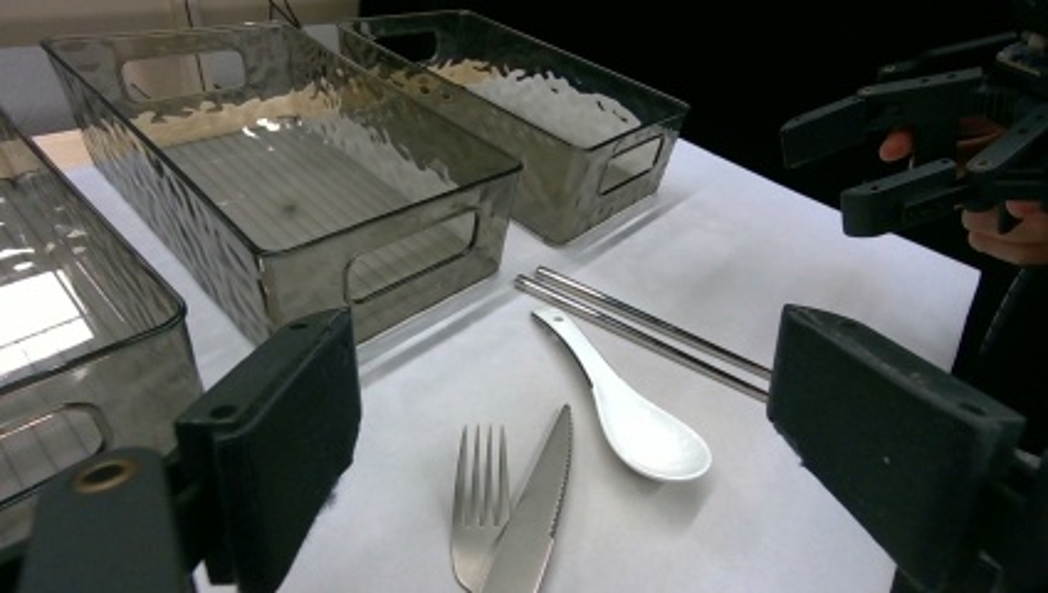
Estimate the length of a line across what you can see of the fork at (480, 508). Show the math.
Real span ≈ 2.3 cm
Opposite edges: (453, 508), (507, 508)
Span in the image = 507 − 453 = 54 px
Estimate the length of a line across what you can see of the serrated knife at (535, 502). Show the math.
Real span ≈ 1.7 cm
Opposite edges: (520, 496), (559, 511)
Span in the image = √((559 − 520)² + (511 − 496)²) = 42 px
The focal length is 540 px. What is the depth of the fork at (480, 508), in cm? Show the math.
Depth = focal length × real span ÷ span in the image = 540 × 2.3 ÷ 54 = 23.0 cm
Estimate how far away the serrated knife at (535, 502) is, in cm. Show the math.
Depth = focal length × real span ÷ span in the image = 540 × 1.7 ÷ 42 = 21.9 cm
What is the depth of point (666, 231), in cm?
42.5
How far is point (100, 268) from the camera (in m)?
0.251
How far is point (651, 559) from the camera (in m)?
0.221
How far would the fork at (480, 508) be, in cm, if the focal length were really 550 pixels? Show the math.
Depth = focal length × real span ÷ span in the image = 550 × 2.3 ÷ 54 = 23.4 cm
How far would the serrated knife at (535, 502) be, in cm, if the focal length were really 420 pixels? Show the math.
Depth = focal length × real span ÷ span in the image = 420 × 1.7 ÷ 42 = 17.0 cm
